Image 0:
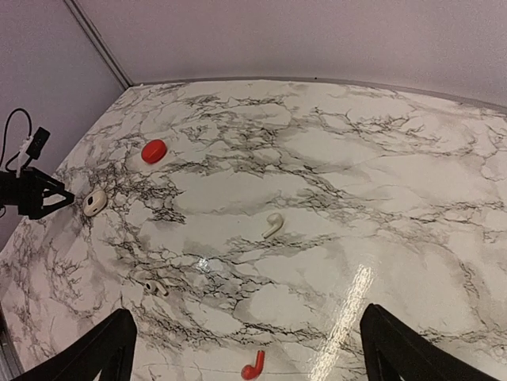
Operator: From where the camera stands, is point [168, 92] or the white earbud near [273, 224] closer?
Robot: white earbud near [273, 224]
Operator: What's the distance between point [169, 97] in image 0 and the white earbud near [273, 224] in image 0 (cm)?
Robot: 45.0
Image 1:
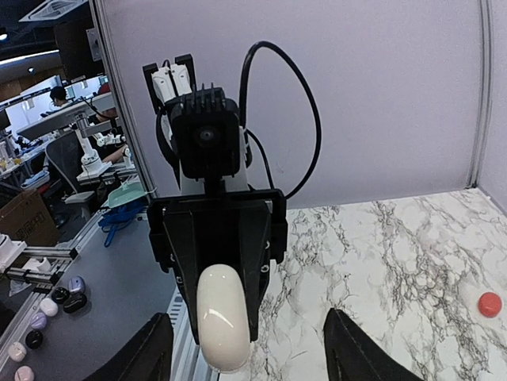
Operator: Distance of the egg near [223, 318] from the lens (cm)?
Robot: 11.1
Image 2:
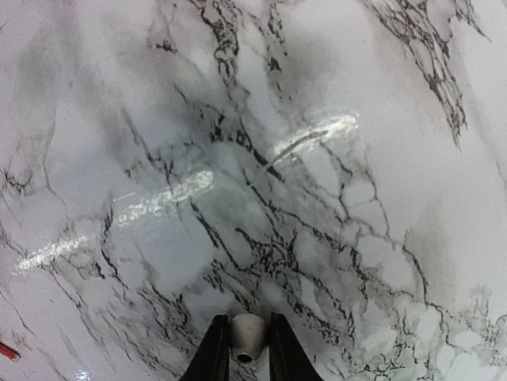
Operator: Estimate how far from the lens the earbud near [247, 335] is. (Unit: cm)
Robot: 8.5
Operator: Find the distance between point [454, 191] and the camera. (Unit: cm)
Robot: 8.8
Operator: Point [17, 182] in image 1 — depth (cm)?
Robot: 227.9
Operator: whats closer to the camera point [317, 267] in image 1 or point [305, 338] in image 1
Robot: point [305, 338] in image 1
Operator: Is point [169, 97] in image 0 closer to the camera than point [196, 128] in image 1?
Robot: No
